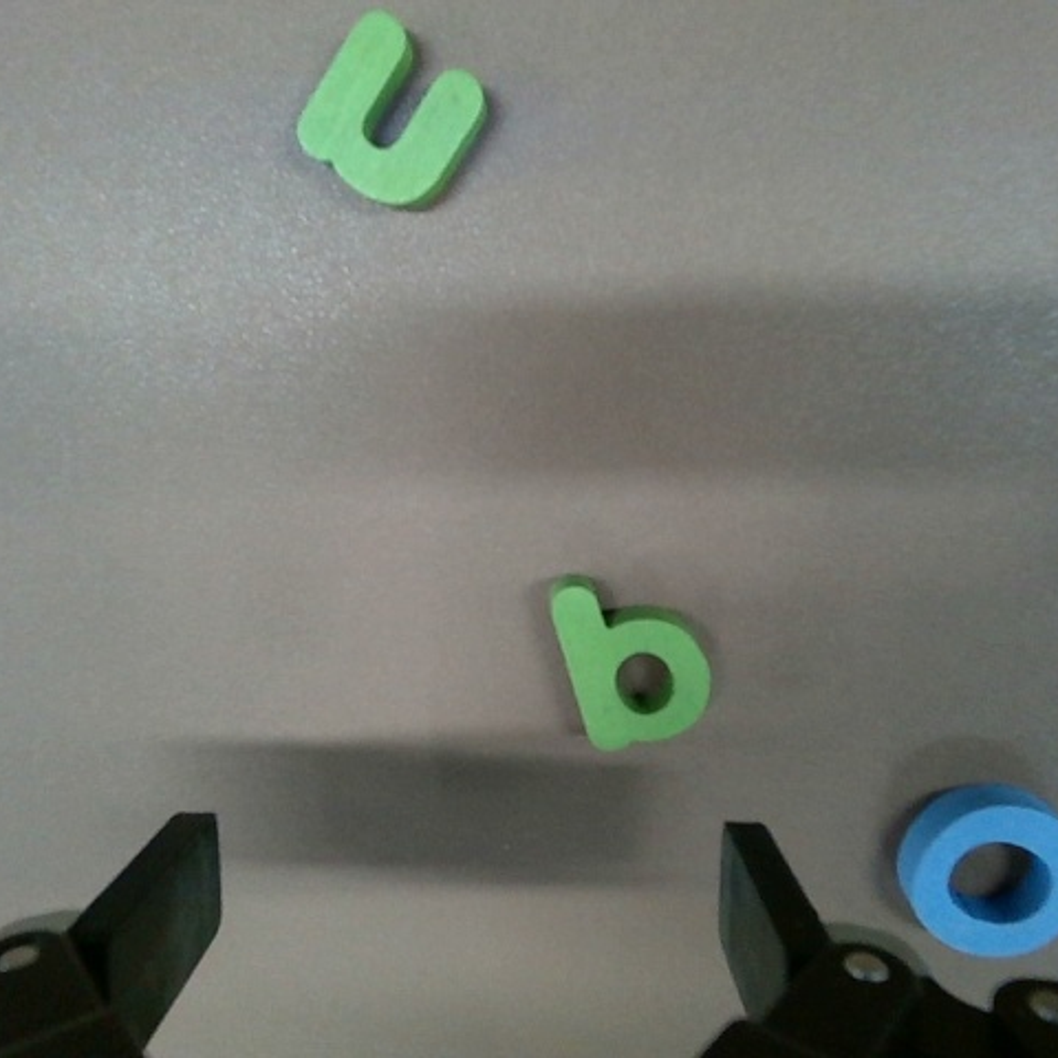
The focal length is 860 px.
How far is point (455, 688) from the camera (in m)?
0.163
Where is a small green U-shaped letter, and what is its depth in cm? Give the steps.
Location: (402, 175)
Edges: (326, 71), (462, 162)
Span in the image = sqrt((462 - 326)^2 + (162 - 71)^2) = 164 px
Physical span: about 2.5 cm
Distance = focal length * physical span / span in the image = 860 * 2.5 / 164 = 13.1 cm
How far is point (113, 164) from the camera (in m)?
0.143
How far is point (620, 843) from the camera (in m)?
0.170
